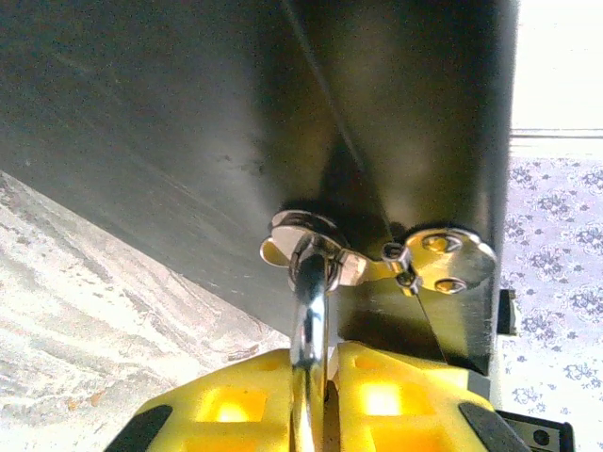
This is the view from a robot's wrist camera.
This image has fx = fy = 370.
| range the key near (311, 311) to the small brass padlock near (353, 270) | 1.9 centimetres |
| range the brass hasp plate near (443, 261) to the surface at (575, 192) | 77.2 centimetres |
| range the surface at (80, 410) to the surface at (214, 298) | 6.2 centimetres |
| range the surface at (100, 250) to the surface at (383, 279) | 8.8 centimetres |
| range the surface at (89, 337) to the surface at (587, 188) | 81.7 centimetres |
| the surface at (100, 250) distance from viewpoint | 11.6 centimetres |
